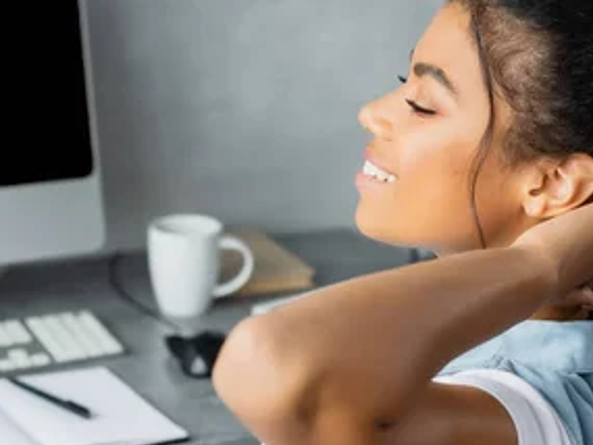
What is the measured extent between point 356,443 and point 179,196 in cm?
126

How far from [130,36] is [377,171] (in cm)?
92

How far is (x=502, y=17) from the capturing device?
1.08 metres

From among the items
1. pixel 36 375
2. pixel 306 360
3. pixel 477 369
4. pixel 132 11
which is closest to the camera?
pixel 306 360

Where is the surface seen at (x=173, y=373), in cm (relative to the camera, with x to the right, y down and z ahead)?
(-13, 16, 166)

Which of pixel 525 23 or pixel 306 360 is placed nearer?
pixel 306 360

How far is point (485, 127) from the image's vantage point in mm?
1073

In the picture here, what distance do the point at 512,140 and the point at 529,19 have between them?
0.08 metres

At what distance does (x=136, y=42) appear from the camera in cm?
199

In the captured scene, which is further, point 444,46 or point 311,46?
point 311,46

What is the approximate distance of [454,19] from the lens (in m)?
1.11

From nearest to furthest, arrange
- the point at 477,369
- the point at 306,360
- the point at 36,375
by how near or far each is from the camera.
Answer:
the point at 306,360 < the point at 477,369 < the point at 36,375

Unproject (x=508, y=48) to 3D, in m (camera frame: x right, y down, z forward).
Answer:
(0.15, -0.12, 1.07)

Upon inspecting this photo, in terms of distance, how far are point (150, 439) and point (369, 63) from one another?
83 cm

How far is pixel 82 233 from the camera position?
1794 mm

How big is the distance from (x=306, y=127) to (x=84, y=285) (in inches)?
16.2

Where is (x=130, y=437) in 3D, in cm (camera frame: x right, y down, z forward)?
(-16, 21, 148)

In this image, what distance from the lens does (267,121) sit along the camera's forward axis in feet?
6.90

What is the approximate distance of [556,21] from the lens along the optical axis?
106 centimetres

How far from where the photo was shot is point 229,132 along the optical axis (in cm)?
208

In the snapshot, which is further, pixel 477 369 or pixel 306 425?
pixel 477 369

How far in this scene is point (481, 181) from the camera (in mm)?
1086

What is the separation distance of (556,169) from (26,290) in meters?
0.99
